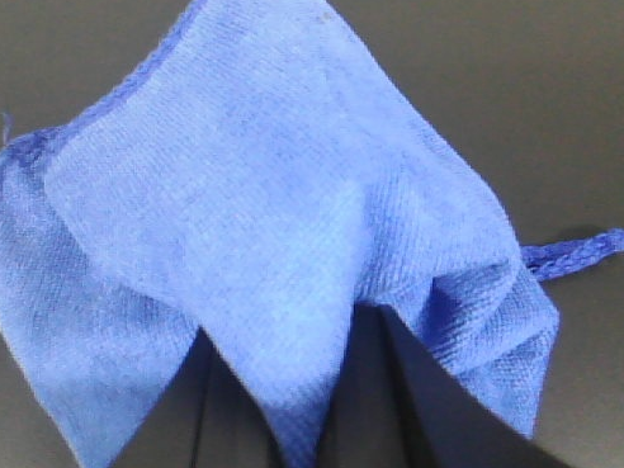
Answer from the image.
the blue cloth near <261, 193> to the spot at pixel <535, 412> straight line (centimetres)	8.6
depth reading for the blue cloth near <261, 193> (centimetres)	11.2
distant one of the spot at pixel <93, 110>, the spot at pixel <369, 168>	spot at pixel <93, 110>
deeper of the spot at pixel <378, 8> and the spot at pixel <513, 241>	spot at pixel <378, 8>
